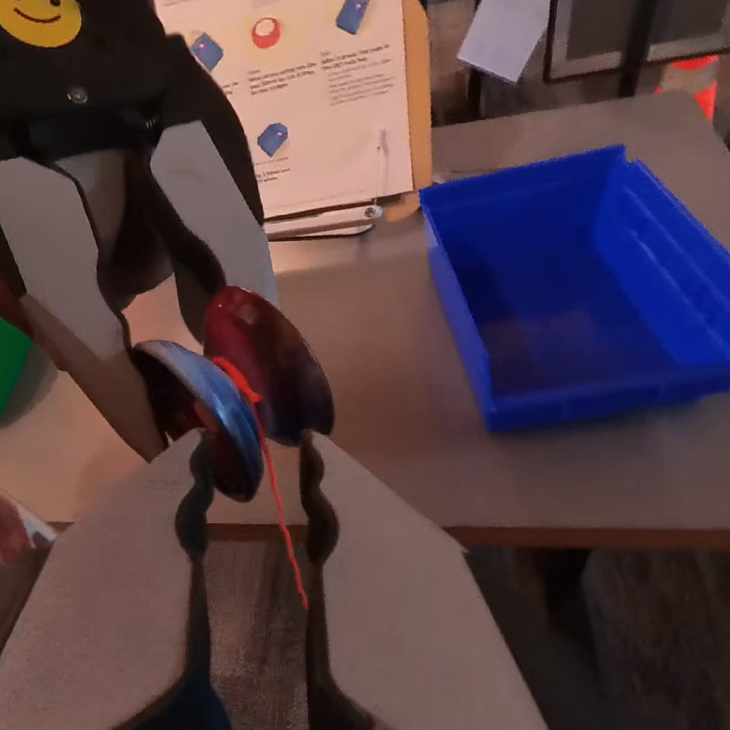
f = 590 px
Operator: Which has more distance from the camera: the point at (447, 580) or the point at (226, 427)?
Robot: point at (226, 427)
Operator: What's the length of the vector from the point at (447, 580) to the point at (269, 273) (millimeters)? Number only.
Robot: 130
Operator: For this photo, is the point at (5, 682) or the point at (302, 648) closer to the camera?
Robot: point at (5, 682)
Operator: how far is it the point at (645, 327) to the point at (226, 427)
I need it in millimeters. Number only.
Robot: 617
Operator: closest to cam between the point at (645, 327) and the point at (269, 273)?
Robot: point at (269, 273)
